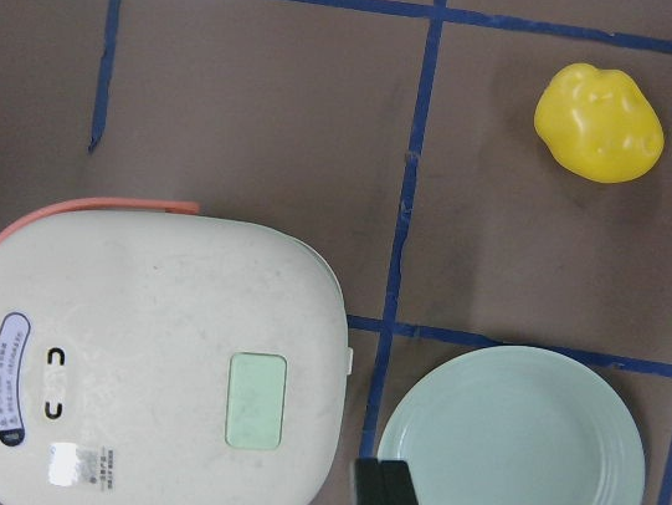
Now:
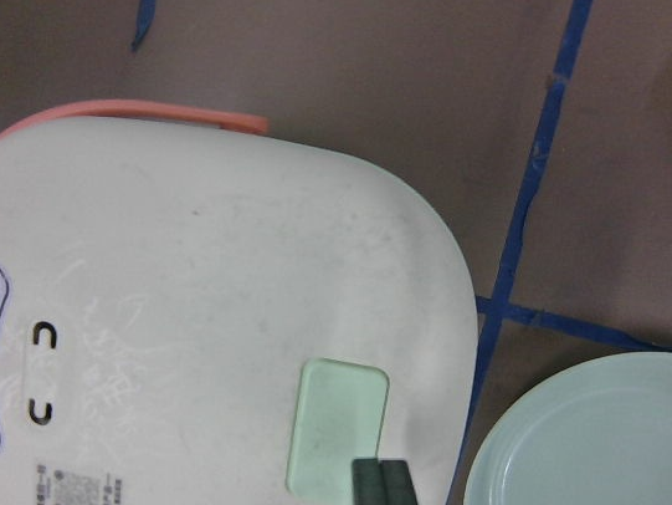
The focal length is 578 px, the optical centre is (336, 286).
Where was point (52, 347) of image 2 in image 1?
[61, 364]
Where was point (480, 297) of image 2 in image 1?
[372, 319]
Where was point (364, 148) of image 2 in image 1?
[276, 214]
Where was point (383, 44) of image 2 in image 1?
[283, 137]
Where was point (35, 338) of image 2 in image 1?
[49, 360]
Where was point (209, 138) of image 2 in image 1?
[159, 219]
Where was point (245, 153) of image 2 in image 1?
[184, 227]
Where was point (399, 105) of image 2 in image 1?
[299, 180]
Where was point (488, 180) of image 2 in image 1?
[371, 231]
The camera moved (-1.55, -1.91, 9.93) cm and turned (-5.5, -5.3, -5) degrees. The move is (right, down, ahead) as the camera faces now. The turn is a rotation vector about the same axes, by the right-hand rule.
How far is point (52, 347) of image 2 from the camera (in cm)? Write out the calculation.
Match in image 1: (61, 364)
Lens distortion: small
Corrected for the turn = (61, 364) rotated by (5.5, 5.3, 5) degrees = (122, 285)
Shift in x = 122 - 52 = 70 px
Pixels from centre = 122 - 336 = -214 px
Depth = (focal length · move right - pixels from centre · move ahead) / shift = (578 · (-1.55) - (-214) · 9.93) / 70 = (-895.9 - (-2125.02)) / 70 = 1229.12 / 70 = 17.6 cm
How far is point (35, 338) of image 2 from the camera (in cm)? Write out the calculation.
Match in image 1: (49, 360)
Lens distortion: small
Corrected for the turn = (49, 360) rotated by (5.5, 5.3, 5) degrees = (112, 281)
Shift in x = 112 - 35 = 77 px
Pixels from centre = 112 - 336 = -224 px
Depth = (focal length · move right - pixels from centre · move ahead) / shift = (578 · (-1.55) - (-224) · 9.93) / 77 = (-895.9 - (-2224.32)) / 77 = 1328.42 / 77 = 17.3 cm
